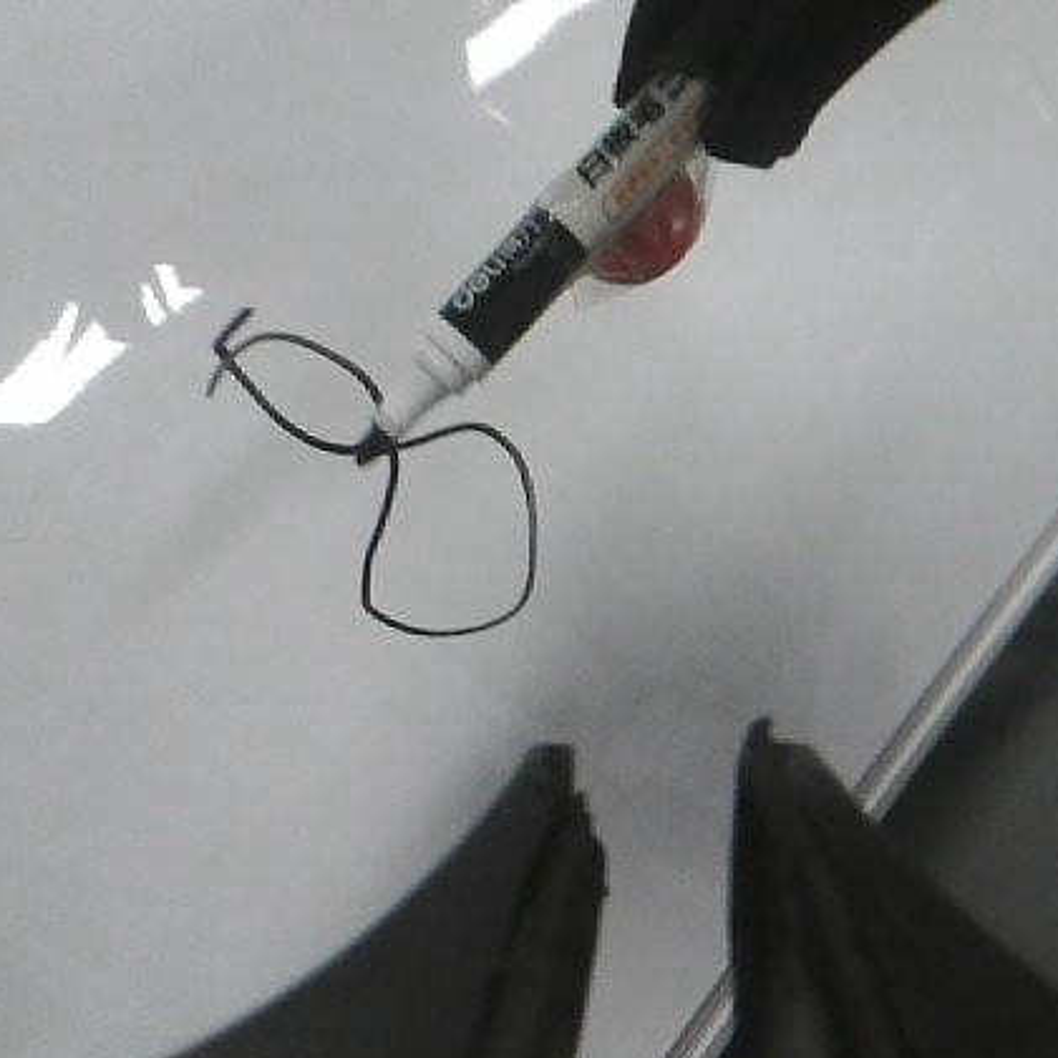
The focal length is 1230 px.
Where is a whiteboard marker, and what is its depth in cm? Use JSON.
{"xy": [575, 220], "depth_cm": 22.7}
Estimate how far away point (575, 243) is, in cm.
22.8
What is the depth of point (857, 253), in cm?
47.3
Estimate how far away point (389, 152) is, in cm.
38.2
